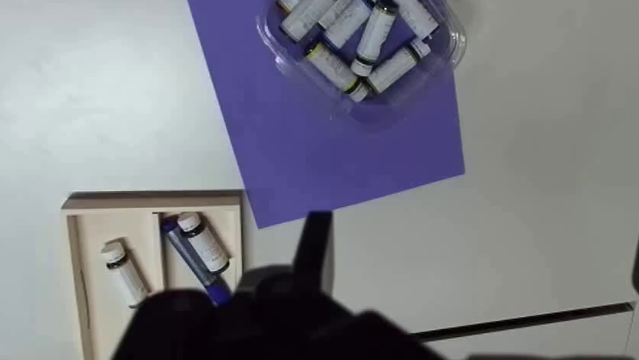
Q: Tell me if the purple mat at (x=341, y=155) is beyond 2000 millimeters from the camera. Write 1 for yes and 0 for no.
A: 0
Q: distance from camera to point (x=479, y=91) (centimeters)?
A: It's 64.1 centimeters away.
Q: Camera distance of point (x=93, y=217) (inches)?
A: Around 25.4 inches.
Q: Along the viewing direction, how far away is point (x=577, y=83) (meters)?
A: 0.652 meters or so.
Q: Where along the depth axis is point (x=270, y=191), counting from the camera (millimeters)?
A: Approximately 660 millimeters.
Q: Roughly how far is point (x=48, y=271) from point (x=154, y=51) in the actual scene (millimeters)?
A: About 281 millimeters apart.
